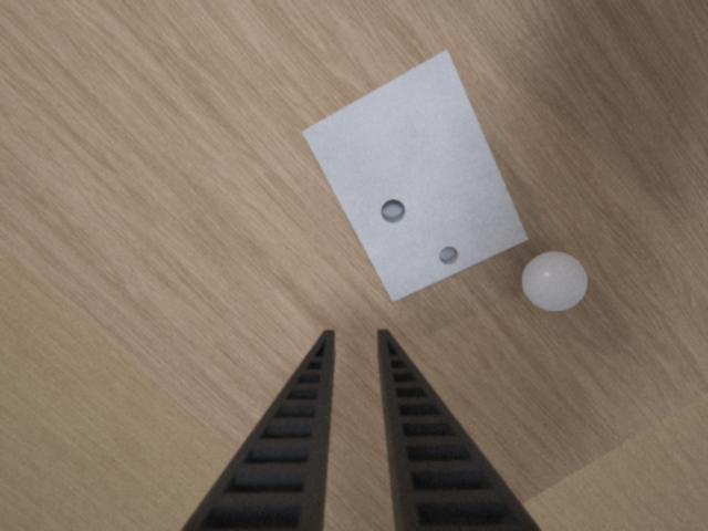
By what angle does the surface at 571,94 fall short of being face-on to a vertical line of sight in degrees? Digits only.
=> 0
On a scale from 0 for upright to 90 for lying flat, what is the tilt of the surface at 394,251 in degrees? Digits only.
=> 90
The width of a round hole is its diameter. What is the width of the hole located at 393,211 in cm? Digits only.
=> 2
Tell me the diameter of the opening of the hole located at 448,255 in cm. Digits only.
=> 2
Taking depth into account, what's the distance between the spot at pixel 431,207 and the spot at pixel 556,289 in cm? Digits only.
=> 13
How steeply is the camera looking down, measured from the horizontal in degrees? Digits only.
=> 73
